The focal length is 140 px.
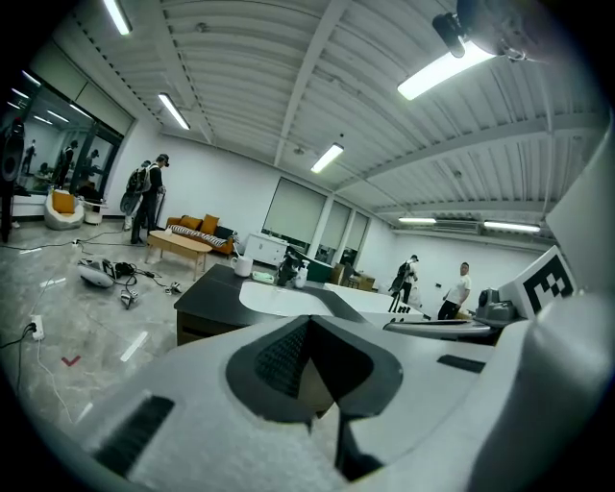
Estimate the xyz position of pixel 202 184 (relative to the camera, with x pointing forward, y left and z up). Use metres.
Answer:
(3.297, 2.894, 1.675)

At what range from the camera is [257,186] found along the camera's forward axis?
151.24 inches

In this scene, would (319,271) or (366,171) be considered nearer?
(366,171)

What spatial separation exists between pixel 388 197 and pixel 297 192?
2.584 meters

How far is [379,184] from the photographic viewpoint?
3219mm

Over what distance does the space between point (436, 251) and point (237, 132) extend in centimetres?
655.8

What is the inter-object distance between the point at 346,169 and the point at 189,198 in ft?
13.327

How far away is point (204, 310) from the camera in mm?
347

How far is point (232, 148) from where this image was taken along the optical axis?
3.231 metres

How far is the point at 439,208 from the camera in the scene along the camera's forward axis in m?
2.715

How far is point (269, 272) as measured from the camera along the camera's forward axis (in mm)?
3422

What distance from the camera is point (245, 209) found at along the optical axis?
382.1cm

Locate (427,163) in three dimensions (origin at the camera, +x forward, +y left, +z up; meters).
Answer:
(1.854, -2.015, 1.394)

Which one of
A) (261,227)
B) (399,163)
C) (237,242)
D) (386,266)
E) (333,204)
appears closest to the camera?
(399,163)

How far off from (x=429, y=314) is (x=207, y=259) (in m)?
6.065

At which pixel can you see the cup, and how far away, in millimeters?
(242,265), 694 millimeters

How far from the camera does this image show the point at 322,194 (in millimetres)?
4511

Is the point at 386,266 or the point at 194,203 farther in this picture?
the point at 386,266
